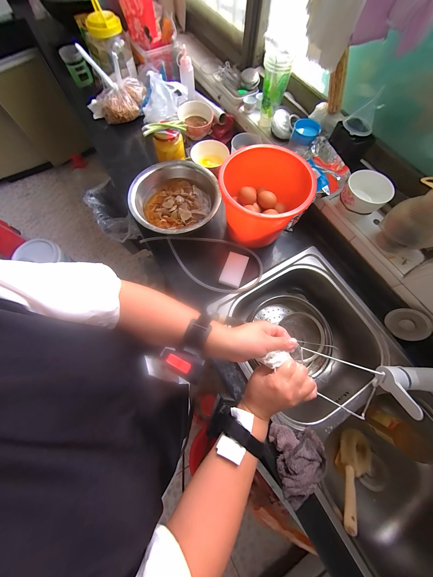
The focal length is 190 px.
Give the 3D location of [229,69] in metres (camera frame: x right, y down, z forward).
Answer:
(0.046, -0.795, 0.696)

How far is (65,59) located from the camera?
861 millimetres

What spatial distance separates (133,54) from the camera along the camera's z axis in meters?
0.86

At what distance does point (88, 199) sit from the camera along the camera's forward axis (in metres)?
0.83

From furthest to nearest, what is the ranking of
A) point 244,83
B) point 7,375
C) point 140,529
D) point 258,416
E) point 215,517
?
point 244,83, point 258,416, point 215,517, point 140,529, point 7,375

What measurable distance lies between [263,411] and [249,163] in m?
0.57

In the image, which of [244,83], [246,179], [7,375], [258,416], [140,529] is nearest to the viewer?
[7,375]

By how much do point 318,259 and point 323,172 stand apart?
24.0 cm

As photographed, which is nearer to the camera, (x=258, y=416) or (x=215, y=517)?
(x=215, y=517)

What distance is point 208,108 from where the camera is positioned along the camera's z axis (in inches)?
29.95

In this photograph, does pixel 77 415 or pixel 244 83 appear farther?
pixel 244 83

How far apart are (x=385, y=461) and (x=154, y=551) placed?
70.1cm

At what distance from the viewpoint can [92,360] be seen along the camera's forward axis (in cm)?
21.3

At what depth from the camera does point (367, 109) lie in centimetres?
44.1

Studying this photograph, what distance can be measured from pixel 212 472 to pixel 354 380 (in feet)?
1.73

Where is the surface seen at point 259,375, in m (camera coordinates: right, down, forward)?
(0.073, 0.146, 0.322)

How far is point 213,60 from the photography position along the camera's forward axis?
79.4 centimetres

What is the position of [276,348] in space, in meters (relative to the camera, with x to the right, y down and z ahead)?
(0.096, 0.096, 0.310)

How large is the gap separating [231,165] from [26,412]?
584mm

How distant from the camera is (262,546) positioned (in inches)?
43.64

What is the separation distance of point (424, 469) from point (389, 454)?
75mm

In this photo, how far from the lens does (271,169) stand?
515mm
